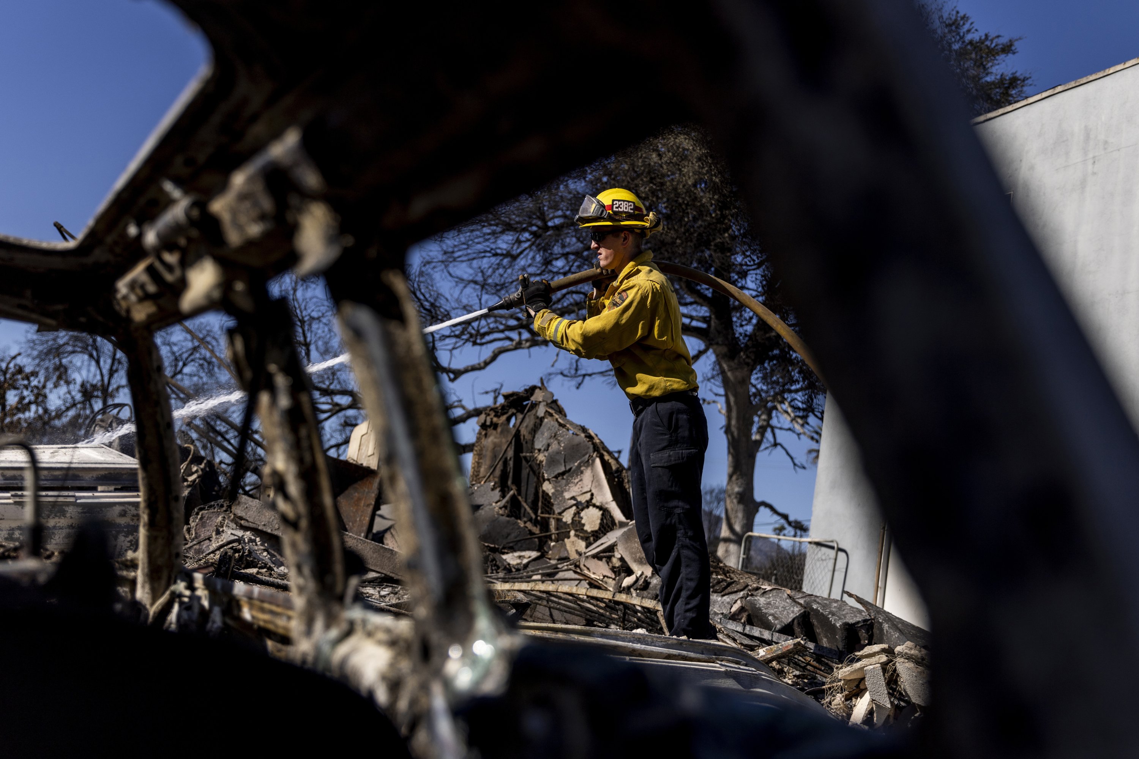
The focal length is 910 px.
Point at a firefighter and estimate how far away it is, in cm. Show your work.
Pixel: (650, 392)
Opposite edges: (599, 195), (702, 635)
Span in pixels = √((702 - 599)² + (635 - 195)²) = 452 px
Actual span ≈ 177.3 cm
Distance from the camera = focal length × actual span / span in pixels = 910 × 177.3 / 452 = 357.0 cm
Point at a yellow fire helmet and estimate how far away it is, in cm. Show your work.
Pixel: (617, 212)
Opposite edges: (581, 206), (663, 220)
Span in pixels = √((663 - 581)² + (220 - 206)²) = 83 px
Actual span ≈ 35.1 cm
Distance from the camera = focal length × actual span / span in pixels = 910 × 35.1 / 83 = 384.8 cm
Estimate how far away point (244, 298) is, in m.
1.470
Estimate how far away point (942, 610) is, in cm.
114.7
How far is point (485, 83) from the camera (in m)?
1.265
